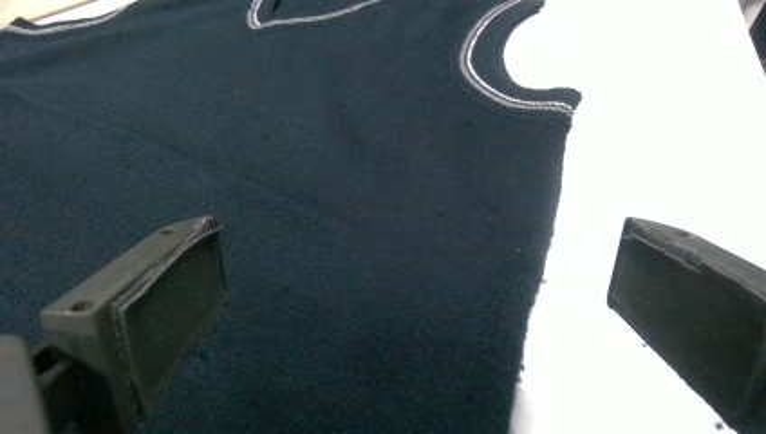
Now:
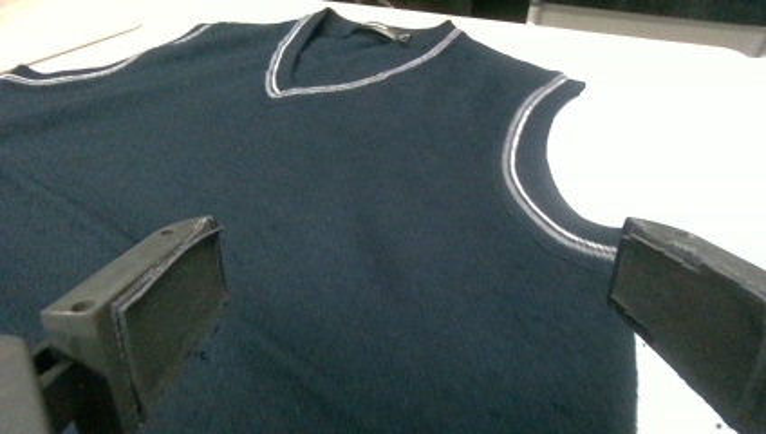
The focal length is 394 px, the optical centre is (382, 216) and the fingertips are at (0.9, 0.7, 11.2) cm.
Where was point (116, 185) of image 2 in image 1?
[116, 99]
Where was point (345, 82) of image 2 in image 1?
[322, 13]
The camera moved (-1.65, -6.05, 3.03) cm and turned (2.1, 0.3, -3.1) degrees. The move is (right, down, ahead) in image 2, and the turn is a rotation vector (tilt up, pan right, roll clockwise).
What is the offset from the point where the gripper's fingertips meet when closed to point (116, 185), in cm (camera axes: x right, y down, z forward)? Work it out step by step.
Same point in image 1: (116, 99)
Lens distortion: small
With the camera's turn undone = (116, 99) rotated by (-2.1, -0.3, 3.1) degrees = (122, 100)
Disparity in y = 100 - 185 = -85 px
Pixels from centre = 100 - 216 = -116 px
Depth = (focal length × move down - pixels from centre × move ahead) / disparity = (394 × (-6.05) - (-116) × 3.03) / (-85) = (-2383.7 - (-351.48)) / (-85) = -2032.22 / (-85) = 23.9 cm
Right of the camera ≈ -16.3 cm
Down from the camera ≈ -1.9 cm
From the fingertips = (right, down, depth) - fingertips = (-16.3, -1.9, 23.9) - (0.9, 0.7, 11.2) = (-17.2, -2.6, 12.7) cm
Between the fingers? no
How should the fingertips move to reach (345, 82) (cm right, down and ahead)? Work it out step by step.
Same point in image 1: (322, 13)
Lens distortion: small
With the camera's turn undone = (322, 13) rotated by (-2.1, -0.3, 3.1) degrees = (331, 28)
Disparity in y = 28 - 82 = -54 px
Pixels from centre = 28 - 216 = -188 px
Depth = (focal length × move down - pixels from centre × move ahead) / disparity = (394 × (-6.05) - (-188) × 3.03) / (-54) = (-2383.7 - (-569.64)) / (-54) = -1814.06 / (-54) = 33.6 cm
Right of the camera = (x - centre x) × depth / focal length = (345 - 382) × 33.6 / 394 = -3.2 cm
Down from the camera = (y - centre y) × depth / focal length = (82 - 216) × 33.6 / 394 = -11.4 cm
From the fingertips = (right, down, depth) - fingertips = (-3.2, -11.4, 33.6) - (0.9, 0.7, 11.2) = (-4.1, -12.1, 22.4) cm
Between the fingers? no
